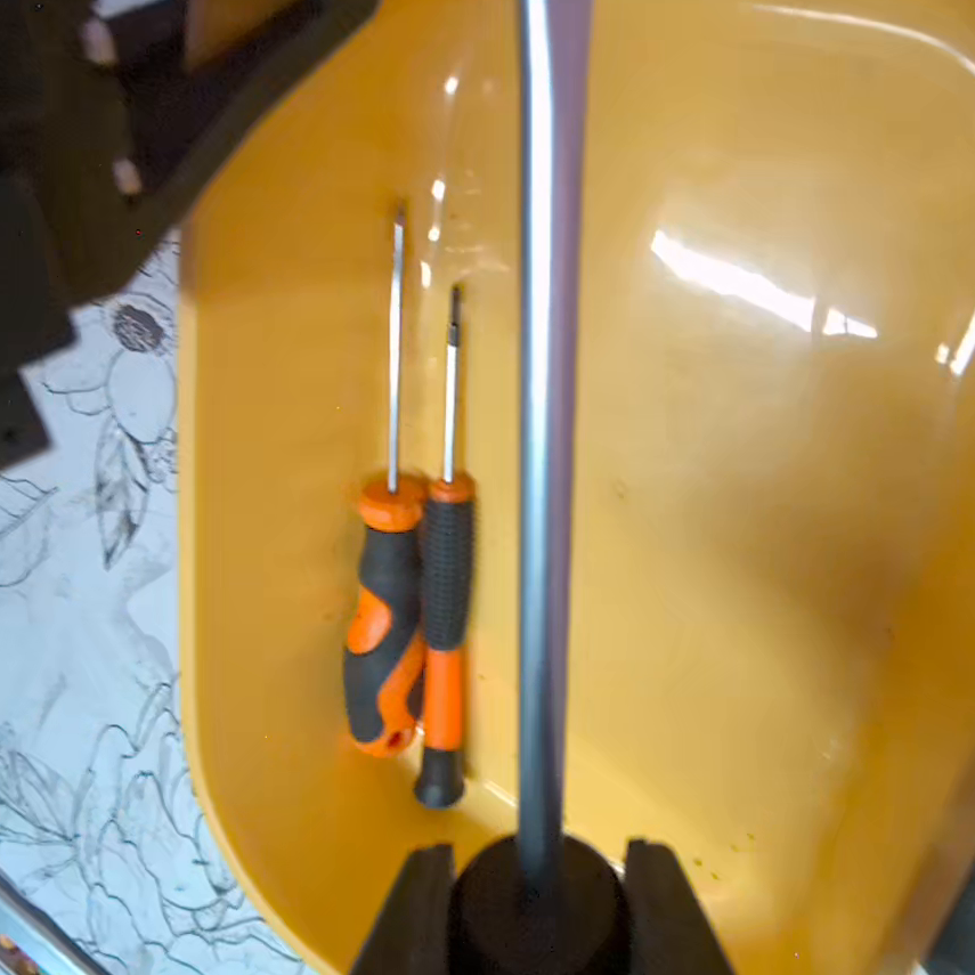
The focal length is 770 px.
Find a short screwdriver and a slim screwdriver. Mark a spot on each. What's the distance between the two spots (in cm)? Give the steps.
Short screwdriver: pixel (384, 651), depth ≈ 22.0 cm
Slim screwdriver: pixel (453, 494), depth ≈ 21.0 cm
Difference across the image ≈ 4.7 cm
Depth difference = 22.0 - 21.0 = 1.0 cm
Distance = √(difference across the image² + depth difference²) = √(4.7² + 1.0²) = 4.8 cm
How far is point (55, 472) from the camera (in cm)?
28.9
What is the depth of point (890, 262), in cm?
15.6
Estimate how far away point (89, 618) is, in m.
0.281
